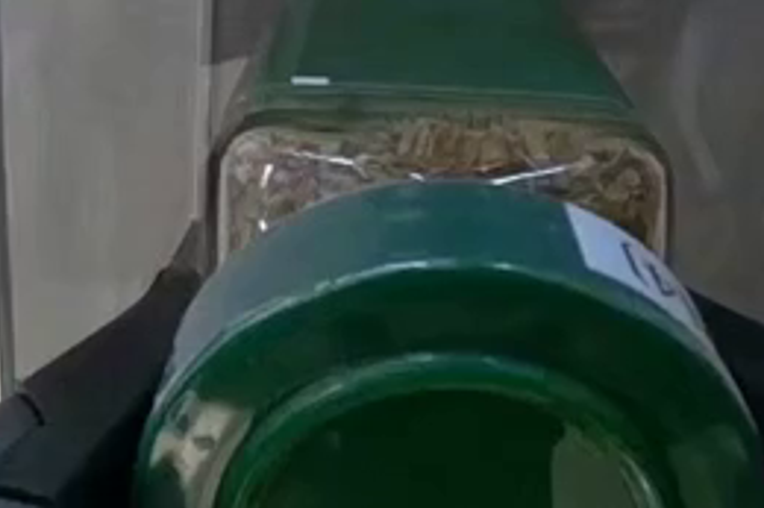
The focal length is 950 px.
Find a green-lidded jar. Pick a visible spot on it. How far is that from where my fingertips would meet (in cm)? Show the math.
Where the fingertips would meet: pixel (410, 320), depth ~ 11.0 cm
Green-lidded jar: pixel (453, 477), depth ~ 6.2 cm
Forward = object depth - fingertip depth = 6.2 - 11.0 = -4.8 cm
Right of the fingertips ~ -0.2 cm
Down from the fingertips ~ 0.2 cm
Distance = sqrt(forward**2 + right**2 + down**2) = sqrt((-4.8)**2 + (-0.2)**2 + 0.2**2) = 4.8 cm
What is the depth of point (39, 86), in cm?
17.1
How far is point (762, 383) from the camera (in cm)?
7.5
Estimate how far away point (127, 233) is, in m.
0.18
